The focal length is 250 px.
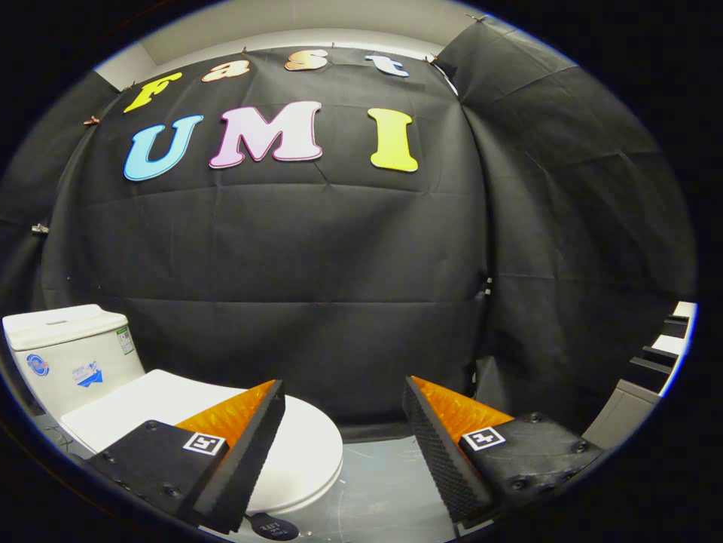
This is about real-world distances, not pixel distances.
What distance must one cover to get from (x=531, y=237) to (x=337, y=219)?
1.967ft

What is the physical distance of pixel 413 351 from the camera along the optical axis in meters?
0.733

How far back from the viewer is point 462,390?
0.781 metres

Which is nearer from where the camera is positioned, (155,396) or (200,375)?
(155,396)

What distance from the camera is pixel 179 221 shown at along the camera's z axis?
23.46 inches

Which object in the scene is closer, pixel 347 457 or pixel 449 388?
pixel 347 457

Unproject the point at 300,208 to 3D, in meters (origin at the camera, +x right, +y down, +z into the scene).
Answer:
(-0.175, -0.211, 0.681)

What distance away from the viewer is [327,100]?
699mm

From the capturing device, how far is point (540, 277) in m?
0.593

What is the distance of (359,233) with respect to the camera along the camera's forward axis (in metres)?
0.714

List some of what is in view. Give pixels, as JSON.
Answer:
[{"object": "white ceramic toilet", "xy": [104, 393]}, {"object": "white rectangular cistern", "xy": [69, 354]}]

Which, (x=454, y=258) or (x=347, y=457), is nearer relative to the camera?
(x=347, y=457)

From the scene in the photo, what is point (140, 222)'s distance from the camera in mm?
554

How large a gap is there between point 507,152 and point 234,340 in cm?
114.5

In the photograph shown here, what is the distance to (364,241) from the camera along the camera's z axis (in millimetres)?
716

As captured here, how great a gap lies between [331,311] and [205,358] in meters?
0.436

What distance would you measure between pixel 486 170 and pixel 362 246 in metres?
0.572

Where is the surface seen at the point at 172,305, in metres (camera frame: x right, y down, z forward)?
(-0.568, 0.113, 0.581)
